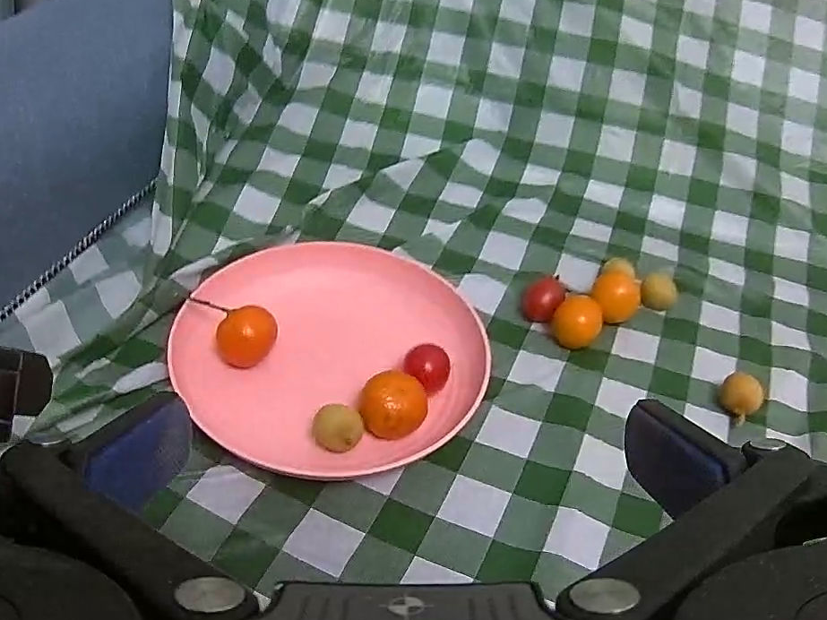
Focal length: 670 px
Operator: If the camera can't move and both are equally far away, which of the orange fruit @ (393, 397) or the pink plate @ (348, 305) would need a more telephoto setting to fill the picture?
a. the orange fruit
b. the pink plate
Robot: a
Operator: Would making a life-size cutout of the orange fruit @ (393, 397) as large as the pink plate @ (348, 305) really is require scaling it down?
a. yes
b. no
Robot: b
